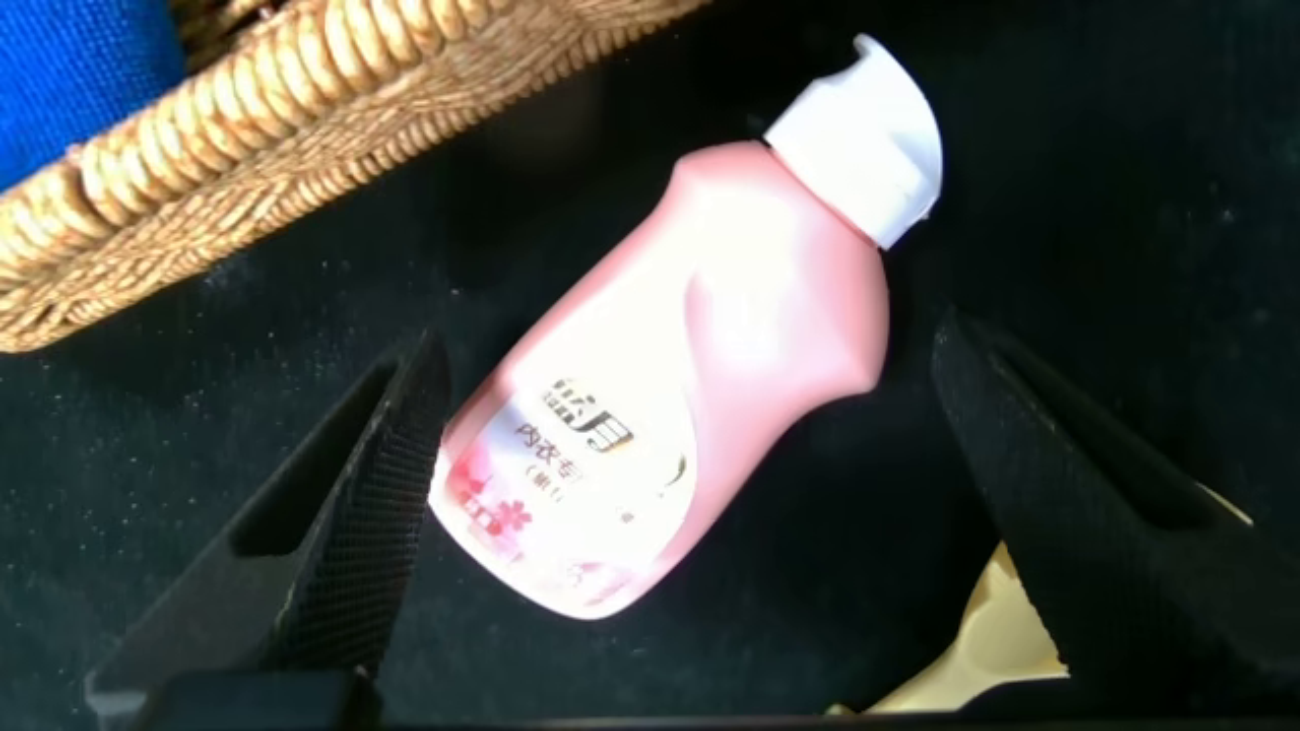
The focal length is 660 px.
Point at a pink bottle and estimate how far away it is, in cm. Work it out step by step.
Location: (720, 327)
Opposite edges: (485, 565), (932, 119)
Apparent size = sqrt((932 - 485)^2 + (565 - 119)^2) = 631 px
Actual size: about 11.1 cm
Depth = focal length * actual size / apparent size = 660 * 11.1 / 631 = 11.6 cm
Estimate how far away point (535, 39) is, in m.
0.096
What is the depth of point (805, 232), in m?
0.104
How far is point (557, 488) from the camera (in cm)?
12.1
